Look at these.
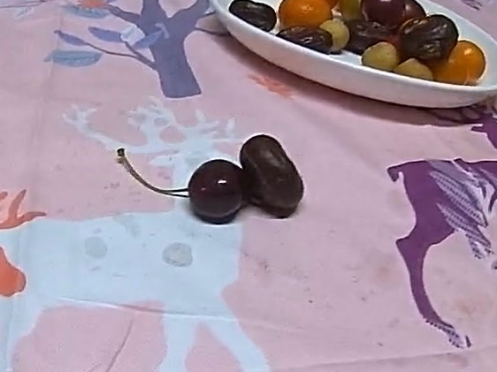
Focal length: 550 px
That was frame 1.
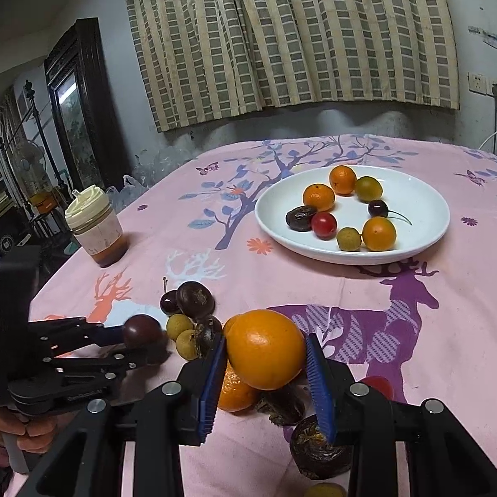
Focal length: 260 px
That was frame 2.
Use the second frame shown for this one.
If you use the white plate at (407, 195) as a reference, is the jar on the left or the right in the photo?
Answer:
left
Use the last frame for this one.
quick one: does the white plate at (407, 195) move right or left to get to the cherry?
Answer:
left
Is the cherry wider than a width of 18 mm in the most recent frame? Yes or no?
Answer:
yes
